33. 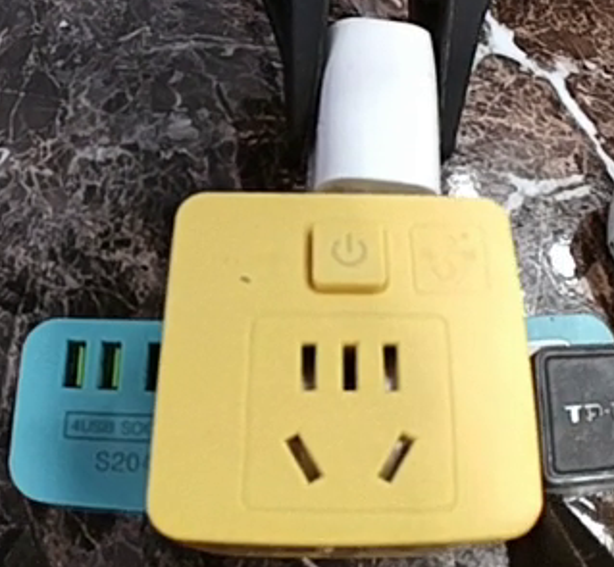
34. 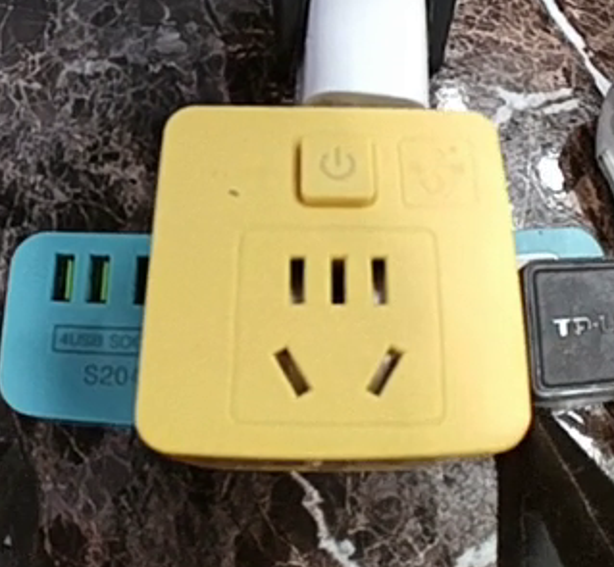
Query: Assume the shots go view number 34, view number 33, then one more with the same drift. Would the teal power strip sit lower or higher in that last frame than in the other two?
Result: Lower
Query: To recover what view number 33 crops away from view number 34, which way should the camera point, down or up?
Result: Down
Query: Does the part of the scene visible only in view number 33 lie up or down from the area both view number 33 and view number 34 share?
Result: Up
